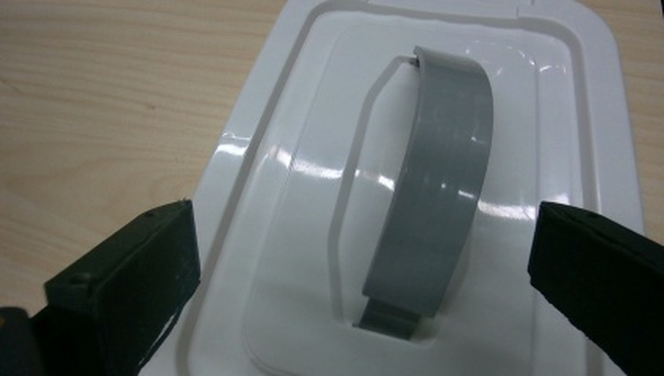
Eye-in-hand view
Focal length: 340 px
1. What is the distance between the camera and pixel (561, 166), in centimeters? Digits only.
14.7
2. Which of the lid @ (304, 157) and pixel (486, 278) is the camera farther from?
lid @ (304, 157)
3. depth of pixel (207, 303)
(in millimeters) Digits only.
126
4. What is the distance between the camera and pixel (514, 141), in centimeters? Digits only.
15.3
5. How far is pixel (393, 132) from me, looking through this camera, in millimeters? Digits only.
152
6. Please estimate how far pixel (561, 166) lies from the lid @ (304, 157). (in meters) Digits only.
0.112
